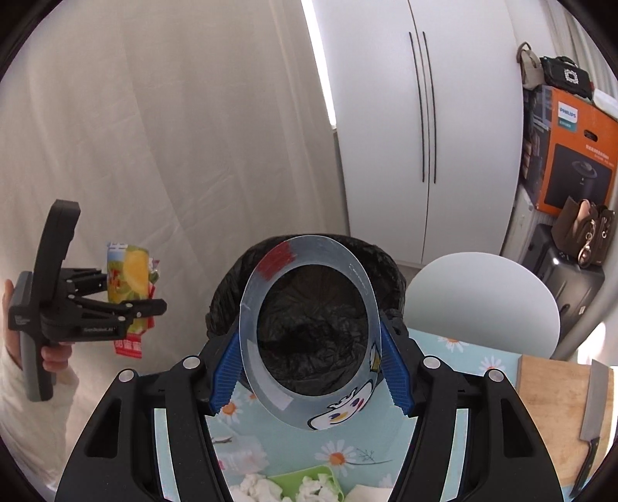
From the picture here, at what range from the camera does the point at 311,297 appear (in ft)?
1.445

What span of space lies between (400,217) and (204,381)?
1.403 meters

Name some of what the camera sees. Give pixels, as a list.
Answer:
- clear plastic cup [309, 332]
- green dish [313, 477]

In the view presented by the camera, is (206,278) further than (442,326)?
Yes

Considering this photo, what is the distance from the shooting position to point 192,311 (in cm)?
64.4

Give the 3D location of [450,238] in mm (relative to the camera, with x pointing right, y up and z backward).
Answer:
(830, 107, -1212)

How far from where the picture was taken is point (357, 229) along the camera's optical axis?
60.73 inches

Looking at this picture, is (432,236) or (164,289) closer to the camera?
(164,289)

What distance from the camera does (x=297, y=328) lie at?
1.421 ft

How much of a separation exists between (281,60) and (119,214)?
2.625ft

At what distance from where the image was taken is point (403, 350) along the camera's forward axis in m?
0.083

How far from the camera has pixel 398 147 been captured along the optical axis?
41.83 inches

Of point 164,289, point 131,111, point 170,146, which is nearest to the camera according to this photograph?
point 131,111

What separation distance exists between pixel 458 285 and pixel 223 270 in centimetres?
66.1

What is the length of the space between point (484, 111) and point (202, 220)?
123.6cm

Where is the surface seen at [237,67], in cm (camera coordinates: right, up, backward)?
(-22.8, 60.7, -55.8)

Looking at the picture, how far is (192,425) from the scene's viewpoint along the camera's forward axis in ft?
0.150

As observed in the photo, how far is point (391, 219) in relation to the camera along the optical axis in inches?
53.48
